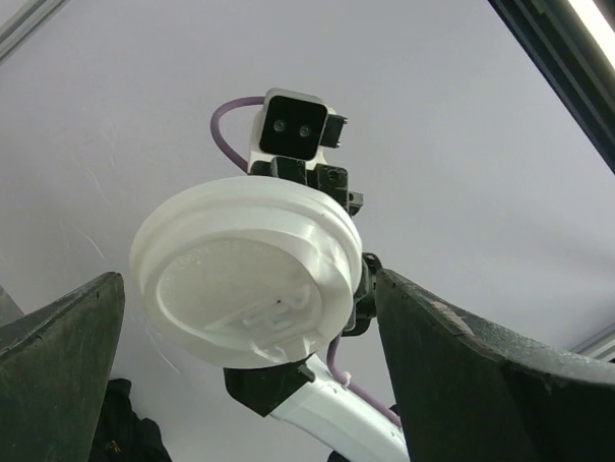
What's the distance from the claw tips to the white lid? 1.3 cm
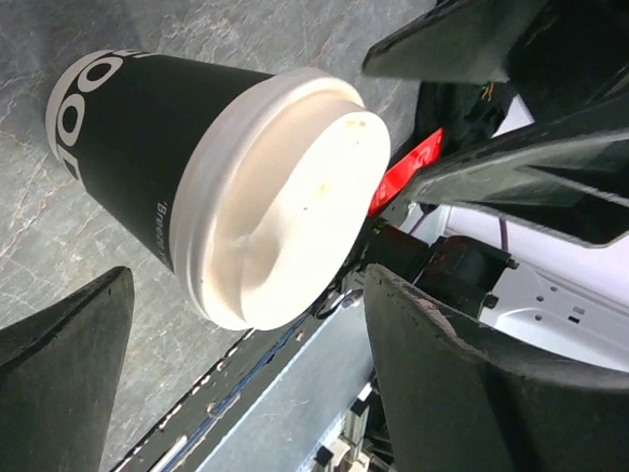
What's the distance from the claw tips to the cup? 4.4 cm
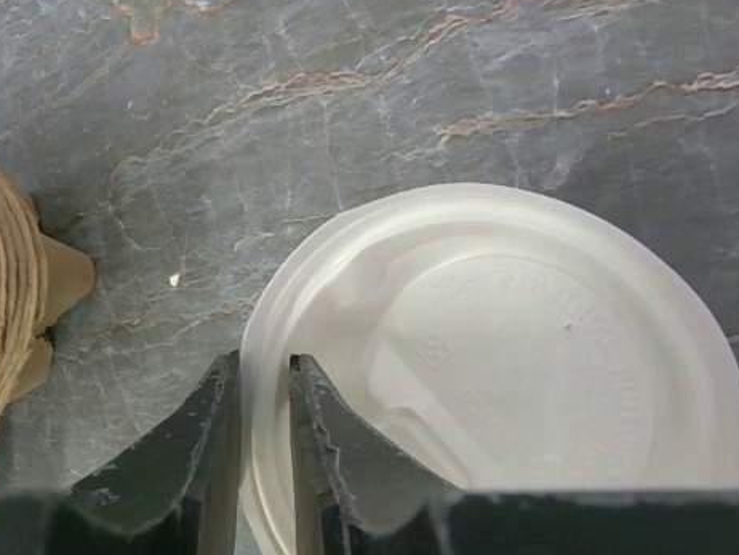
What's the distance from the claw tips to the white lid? 5.1 cm
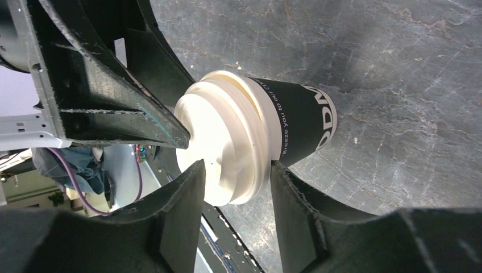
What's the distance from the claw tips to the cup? 3.0 cm
